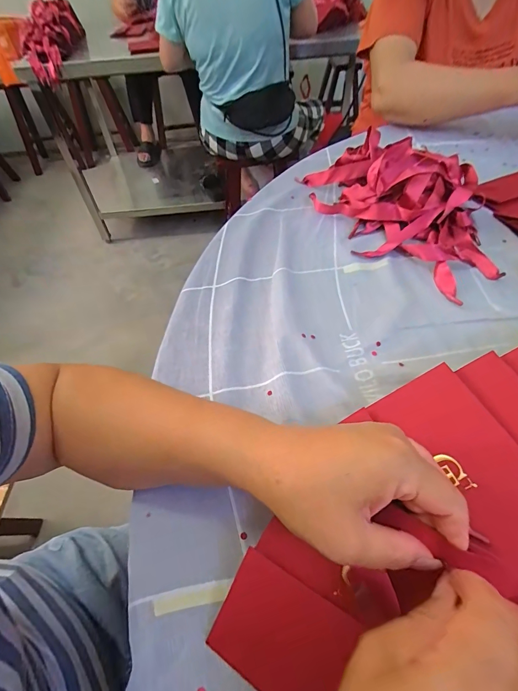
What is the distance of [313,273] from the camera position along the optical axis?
1.438 ft

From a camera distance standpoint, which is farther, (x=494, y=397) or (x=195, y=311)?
(x=195, y=311)

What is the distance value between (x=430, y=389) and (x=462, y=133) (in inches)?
24.48

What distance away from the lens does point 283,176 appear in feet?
1.965

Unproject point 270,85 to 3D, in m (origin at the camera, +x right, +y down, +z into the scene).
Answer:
(0.037, -0.869, 1.149)

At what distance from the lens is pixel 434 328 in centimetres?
37.1

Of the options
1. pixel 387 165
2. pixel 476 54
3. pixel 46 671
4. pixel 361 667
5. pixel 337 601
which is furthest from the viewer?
pixel 476 54

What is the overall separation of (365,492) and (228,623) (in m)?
0.140

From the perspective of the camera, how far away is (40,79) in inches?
58.16

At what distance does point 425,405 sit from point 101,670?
39.8 cm

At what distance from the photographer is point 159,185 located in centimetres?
202.7

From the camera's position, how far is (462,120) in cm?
63.0

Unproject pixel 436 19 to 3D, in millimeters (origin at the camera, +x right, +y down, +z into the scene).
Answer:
(343, -628, 666)

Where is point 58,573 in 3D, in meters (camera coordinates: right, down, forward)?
(-0.236, 0.269, 0.397)

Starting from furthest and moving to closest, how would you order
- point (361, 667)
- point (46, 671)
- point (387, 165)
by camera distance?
point (387, 165)
point (46, 671)
point (361, 667)

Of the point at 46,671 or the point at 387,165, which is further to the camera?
the point at 387,165

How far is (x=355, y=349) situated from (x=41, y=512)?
1.187m

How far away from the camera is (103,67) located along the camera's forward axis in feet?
4.648

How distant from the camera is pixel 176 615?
23.1 cm

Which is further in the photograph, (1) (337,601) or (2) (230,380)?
(2) (230,380)

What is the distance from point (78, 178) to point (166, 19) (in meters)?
1.340

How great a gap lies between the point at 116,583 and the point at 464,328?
0.502 metres

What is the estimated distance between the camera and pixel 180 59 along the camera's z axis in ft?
4.289
